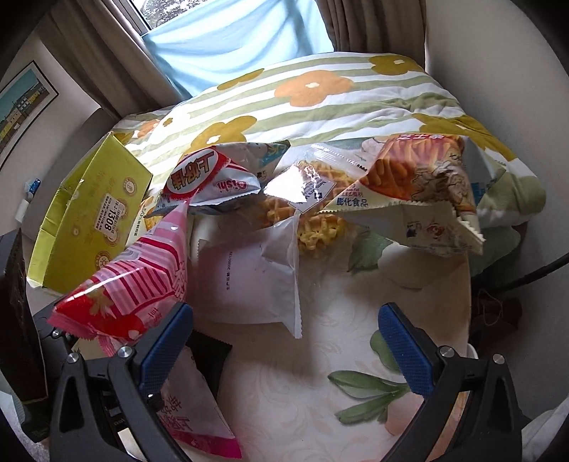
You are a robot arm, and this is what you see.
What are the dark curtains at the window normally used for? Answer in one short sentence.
They are used to block light and give privacy.
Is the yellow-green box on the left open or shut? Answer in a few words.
It is open.
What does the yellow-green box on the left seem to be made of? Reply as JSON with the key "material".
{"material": "cardboard"}
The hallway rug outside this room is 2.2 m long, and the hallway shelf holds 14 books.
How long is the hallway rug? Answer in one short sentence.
The hallway rug is 2.2 m long.
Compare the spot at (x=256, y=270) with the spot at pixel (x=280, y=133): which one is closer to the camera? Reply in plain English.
The spot at (x=256, y=270) sits closer.
